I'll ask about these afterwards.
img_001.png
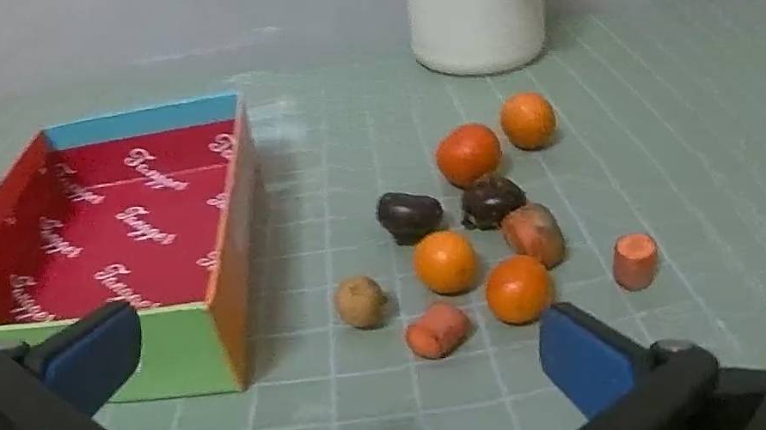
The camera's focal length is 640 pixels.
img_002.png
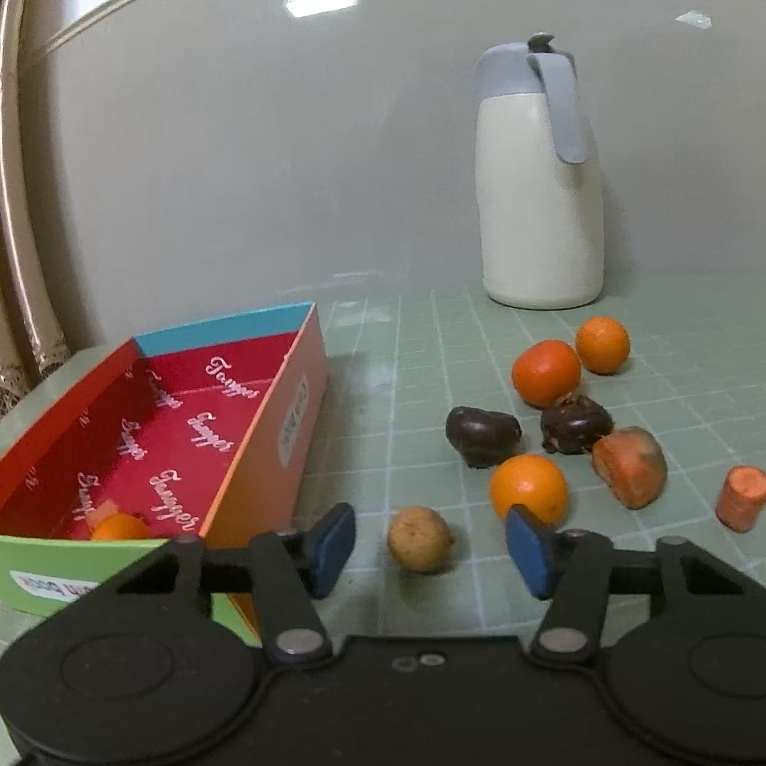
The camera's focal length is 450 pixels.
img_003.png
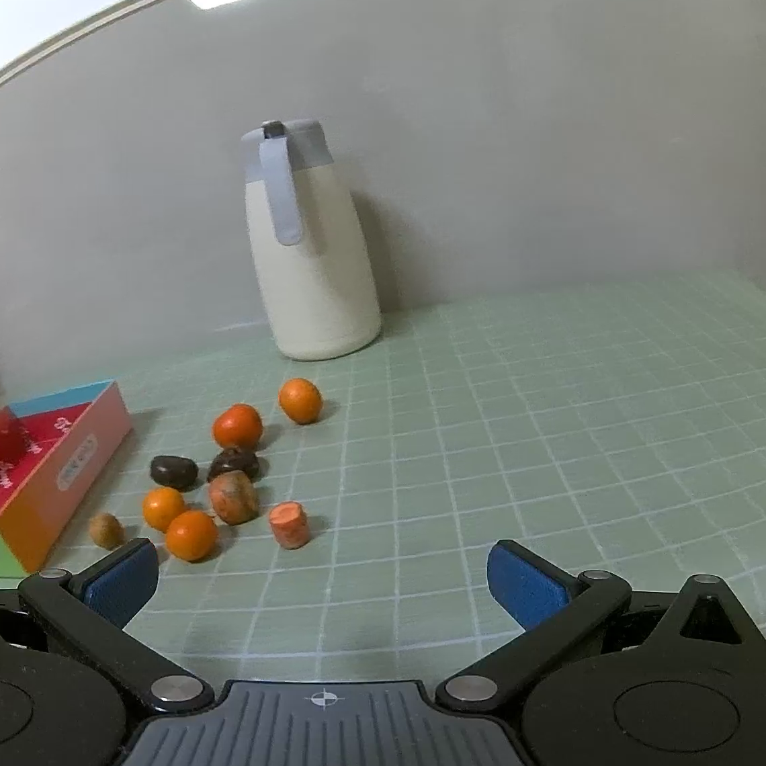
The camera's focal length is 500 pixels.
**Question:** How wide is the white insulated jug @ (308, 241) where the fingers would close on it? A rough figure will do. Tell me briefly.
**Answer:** Measured across, the white insulated jug @ (308, 241) comes to 12cm.

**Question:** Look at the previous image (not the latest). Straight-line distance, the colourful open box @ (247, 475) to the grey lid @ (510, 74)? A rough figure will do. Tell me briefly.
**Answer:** Measured in 3D, the distance from the colourful open box @ (247, 475) to the grey lid @ (510, 74) is 38cm.

